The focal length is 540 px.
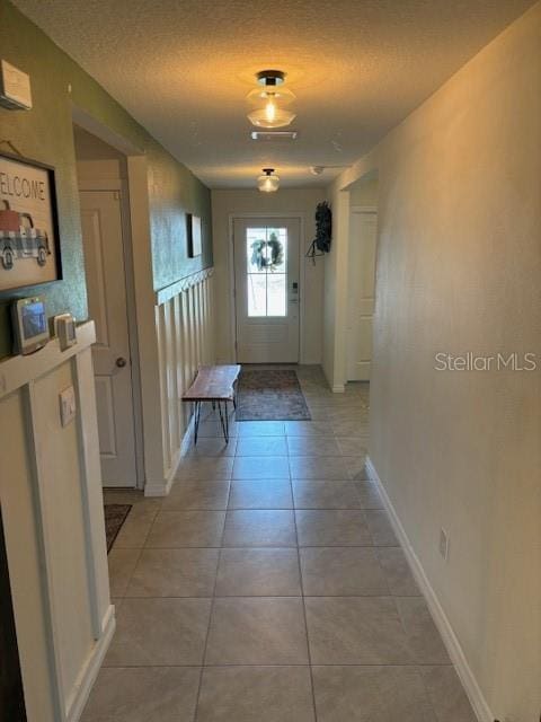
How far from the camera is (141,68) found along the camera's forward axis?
1860 mm

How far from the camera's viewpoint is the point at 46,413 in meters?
1.62

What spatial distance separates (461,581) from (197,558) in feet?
4.45

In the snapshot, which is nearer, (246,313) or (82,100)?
(82,100)

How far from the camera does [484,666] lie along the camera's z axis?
1.82m

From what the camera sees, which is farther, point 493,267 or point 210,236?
point 210,236

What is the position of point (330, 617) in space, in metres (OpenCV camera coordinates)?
(0.26, 1.12, 2.34)

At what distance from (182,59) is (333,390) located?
442 centimetres

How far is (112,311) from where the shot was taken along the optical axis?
3.38m

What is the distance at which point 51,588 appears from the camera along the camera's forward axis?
5.25ft

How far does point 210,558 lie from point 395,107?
94.3 inches

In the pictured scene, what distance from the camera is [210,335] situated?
6.18 metres

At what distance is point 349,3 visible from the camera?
136 centimetres

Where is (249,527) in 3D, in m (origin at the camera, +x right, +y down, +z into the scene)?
(-0.12, 0.96, 3.11)

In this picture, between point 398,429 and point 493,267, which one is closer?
point 493,267

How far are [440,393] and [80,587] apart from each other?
5.20 ft

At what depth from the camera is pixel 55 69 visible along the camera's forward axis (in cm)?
169

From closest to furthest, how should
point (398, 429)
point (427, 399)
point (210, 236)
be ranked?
point (427, 399) < point (398, 429) < point (210, 236)

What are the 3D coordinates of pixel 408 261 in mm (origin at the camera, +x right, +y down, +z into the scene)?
(702, -507, 2729)

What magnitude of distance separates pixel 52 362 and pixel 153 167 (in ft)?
6.57

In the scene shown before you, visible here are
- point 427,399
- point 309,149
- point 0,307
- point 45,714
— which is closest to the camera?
point 0,307

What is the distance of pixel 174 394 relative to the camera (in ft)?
12.9

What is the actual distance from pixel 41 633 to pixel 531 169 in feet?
6.24
